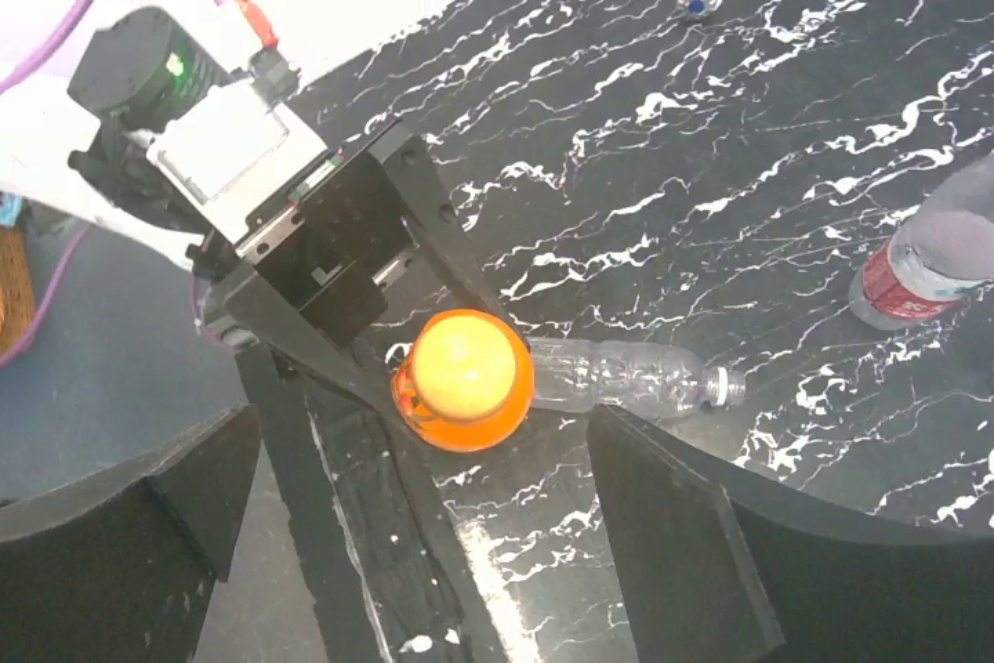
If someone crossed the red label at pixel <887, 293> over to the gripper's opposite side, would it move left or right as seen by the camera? Left
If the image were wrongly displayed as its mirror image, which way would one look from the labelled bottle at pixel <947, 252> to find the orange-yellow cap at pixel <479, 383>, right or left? Right
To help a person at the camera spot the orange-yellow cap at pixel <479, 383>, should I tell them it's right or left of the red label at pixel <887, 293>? Left
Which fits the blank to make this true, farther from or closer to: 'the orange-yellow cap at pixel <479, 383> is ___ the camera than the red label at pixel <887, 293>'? Closer to
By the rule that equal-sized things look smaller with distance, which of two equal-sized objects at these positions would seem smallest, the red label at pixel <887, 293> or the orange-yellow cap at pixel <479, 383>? The red label
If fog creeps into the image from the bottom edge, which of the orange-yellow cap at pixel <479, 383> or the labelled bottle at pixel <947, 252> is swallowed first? The orange-yellow cap
